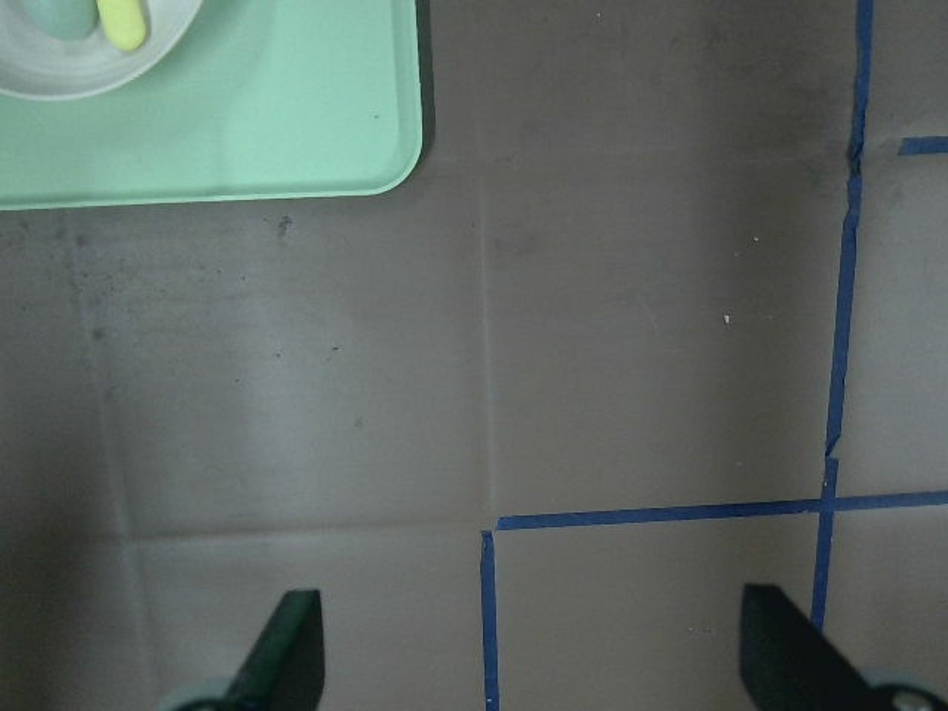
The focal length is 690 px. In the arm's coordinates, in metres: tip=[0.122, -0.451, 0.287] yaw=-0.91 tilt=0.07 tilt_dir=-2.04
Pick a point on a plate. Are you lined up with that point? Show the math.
Plate: pixel (45, 67)
Spot straight below the gripper: (485, 370)
Offset right in the image ≈ -0.249 m
Offset up in the image ≈ 0.188 m
Image right, in the arm's axes = (cos(yaw), sin(yaw)) = (cos(-0.91), sin(-0.91)) = (0.614, -0.790)
Image up, in the arm's axes = (-sin(yaw), cos(yaw)) = (0.790, 0.614)
Move = offset right × image right + offset up × image up = -0.249 × (0.614, -0.790) + 0.188 × (0.790, 0.614) = (-0.004, 0.312) m
Goal = tip + move = (0.122, -0.451) + (-0.004, 0.312) = (0.118, -0.139) m
Distance to move = √((-0.004)² + 0.312²) = 0.312 m
Lined up (within 0.02 m)? 0.312 ≥ 0.02, so no
